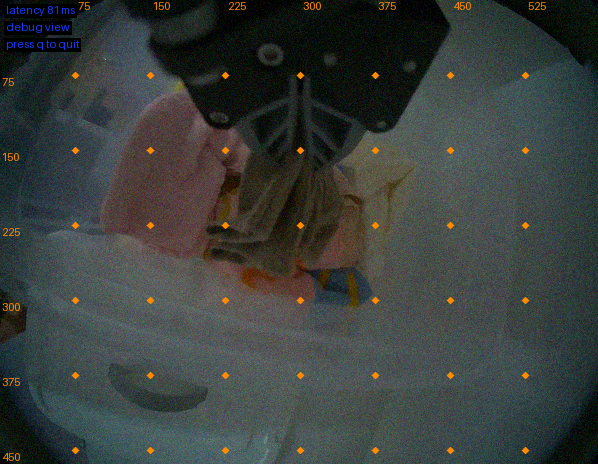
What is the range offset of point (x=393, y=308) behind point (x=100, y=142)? 17.6 cm.
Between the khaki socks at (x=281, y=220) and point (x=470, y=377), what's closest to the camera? The khaki socks at (x=281, y=220).
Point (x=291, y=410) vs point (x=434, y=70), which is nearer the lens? Point (x=291, y=410).
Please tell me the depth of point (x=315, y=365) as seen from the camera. 35.3 cm.
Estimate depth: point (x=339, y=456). 36.8 cm.
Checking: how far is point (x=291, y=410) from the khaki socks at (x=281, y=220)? 36.7 cm.
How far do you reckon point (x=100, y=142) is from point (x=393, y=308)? 54.3 cm.
